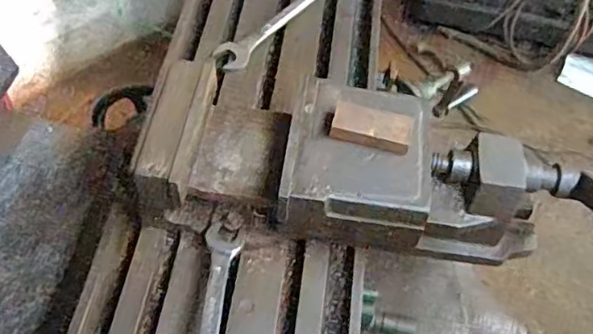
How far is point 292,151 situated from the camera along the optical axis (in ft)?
1.774

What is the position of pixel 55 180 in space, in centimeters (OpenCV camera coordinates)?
(-33.6, 1.9, 83.1)

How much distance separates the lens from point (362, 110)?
558 millimetres

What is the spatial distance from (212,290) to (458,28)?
1716 millimetres

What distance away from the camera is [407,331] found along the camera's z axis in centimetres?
69.2

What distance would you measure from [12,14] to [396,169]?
1454mm

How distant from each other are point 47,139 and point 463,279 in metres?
0.614

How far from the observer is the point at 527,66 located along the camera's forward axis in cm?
204.7

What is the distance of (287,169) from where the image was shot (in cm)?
52.9

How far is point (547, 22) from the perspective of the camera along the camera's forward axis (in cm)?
198.1

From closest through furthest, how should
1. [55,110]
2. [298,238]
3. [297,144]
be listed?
[297,144] → [298,238] → [55,110]

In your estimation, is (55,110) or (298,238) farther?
(55,110)

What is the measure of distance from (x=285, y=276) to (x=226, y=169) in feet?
0.400

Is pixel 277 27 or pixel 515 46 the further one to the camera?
pixel 515 46

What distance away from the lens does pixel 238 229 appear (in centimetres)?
58.2

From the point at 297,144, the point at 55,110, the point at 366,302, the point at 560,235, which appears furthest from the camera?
the point at 55,110

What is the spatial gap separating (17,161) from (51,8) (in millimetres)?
1018

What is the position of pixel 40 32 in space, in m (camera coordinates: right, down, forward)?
(-0.736, -0.386, 1.715)

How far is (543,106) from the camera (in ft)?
6.085

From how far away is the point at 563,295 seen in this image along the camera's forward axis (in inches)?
63.17

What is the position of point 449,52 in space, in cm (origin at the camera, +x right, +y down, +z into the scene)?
(52.9, -39.5, 207.5)

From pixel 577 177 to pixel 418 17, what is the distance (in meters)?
1.569

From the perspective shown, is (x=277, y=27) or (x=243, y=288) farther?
(x=277, y=27)
